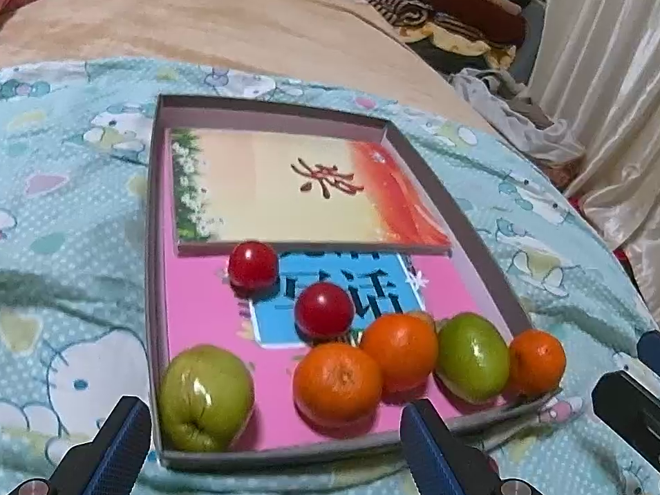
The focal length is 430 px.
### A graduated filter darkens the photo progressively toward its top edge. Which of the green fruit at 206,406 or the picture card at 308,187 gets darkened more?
the picture card

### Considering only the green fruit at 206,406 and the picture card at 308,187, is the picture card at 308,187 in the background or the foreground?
the background

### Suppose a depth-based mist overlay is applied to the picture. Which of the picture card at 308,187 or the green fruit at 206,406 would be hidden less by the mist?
the green fruit

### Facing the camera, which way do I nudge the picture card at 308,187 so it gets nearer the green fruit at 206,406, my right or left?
right

